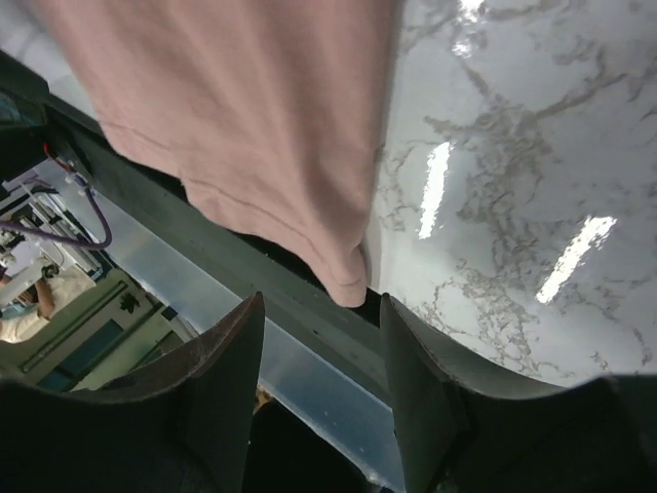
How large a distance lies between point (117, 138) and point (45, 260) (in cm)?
129.6

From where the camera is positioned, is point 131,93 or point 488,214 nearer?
point 488,214

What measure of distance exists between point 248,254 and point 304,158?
0.16 m

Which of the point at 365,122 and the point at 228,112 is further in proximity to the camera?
the point at 228,112

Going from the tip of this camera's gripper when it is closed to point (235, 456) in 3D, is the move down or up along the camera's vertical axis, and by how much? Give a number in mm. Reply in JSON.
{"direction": "down", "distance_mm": 33}

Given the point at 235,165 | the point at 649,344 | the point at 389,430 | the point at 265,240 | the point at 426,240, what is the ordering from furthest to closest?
the point at 389,430 > the point at 265,240 > the point at 235,165 > the point at 426,240 > the point at 649,344

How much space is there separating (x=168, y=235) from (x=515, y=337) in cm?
34.2

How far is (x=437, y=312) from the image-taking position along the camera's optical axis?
18.5 cm

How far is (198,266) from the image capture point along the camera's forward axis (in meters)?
0.41

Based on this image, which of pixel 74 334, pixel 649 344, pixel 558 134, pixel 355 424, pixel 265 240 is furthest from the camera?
pixel 74 334

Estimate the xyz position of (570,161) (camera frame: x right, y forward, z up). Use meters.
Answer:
(0.059, 0.097, 0.021)

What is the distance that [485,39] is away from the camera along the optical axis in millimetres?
90

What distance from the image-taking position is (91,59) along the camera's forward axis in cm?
22.0

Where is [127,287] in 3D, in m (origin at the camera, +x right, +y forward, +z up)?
(-2.924, 5.867, -0.582)

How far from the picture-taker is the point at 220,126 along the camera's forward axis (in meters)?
0.18

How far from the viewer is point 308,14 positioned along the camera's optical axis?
0.379 feet

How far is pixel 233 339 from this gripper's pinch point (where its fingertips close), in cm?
5.4

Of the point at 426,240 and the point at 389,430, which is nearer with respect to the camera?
the point at 426,240

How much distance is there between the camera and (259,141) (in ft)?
0.59

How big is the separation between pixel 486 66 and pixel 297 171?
77mm

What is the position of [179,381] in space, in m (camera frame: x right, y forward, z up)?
(-0.027, 0.072, -0.024)

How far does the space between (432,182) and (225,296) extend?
338 millimetres

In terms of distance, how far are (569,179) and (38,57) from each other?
0.37m

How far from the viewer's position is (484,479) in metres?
0.06

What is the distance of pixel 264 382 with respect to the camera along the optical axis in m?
0.69

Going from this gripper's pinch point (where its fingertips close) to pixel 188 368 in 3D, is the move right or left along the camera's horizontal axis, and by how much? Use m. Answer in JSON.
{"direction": "left", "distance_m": 0.026}

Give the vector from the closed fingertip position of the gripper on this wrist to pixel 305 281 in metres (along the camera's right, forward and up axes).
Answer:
(-0.012, 0.112, -0.002)
